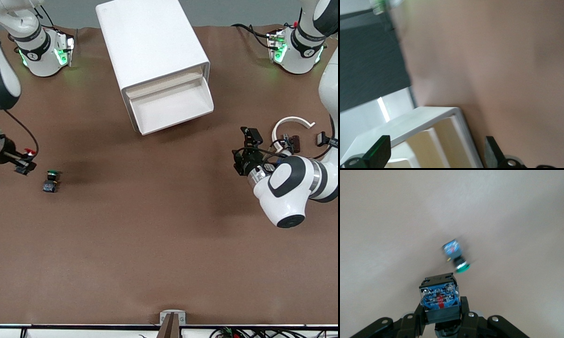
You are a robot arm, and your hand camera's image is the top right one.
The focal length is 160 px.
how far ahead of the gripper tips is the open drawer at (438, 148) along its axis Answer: ~19.5 cm.
